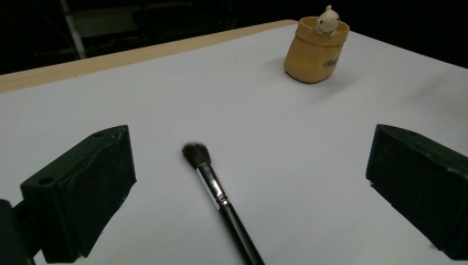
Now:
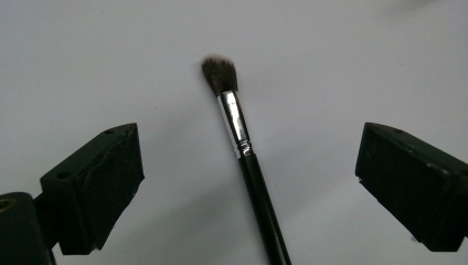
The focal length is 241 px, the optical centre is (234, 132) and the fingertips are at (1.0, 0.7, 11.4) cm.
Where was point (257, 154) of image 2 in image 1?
[234, 205]
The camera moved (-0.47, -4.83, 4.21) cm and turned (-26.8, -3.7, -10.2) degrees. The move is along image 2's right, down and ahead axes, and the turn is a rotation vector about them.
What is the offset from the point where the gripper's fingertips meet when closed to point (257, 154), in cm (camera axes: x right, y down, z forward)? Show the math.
Match in image 1: (234, 205)
Lens distortion: small
Corrected for the turn = (234, 205) rotated by (26.8, 3.7, 10.2) degrees = (247, 91)
Parallax in y = 91 − 154 = -63 px
Pixels from centre = 91 − 132 = -41 px
Depth = (focal length × move down − pixels from centre × move ahead) ÷ parallax = (241 × (-4.83) − (-41) × 4.21) ÷ (-63) = (-1164.03 − (-172.61)) ÷ (-63) = -991.42 ÷ (-63) = 15.7 cm
Right of the camera = (x − centre x) × depth ÷ focal length = (257 − 234) × 15.7 ÷ 241 = 1.5 cm
Down from the camera = (y − centre y) × depth ÷ focal length = (154 − 132) × 15.7 ÷ 241 = 1.4 cm
Offset = (right, down, depth) − fingertips = (1.5, 1.4, 15.7) − (1.0, 0.7, 11.4) = (0.5, 0.7, 4.3) cm
Would closing now pinch that exact spot? no
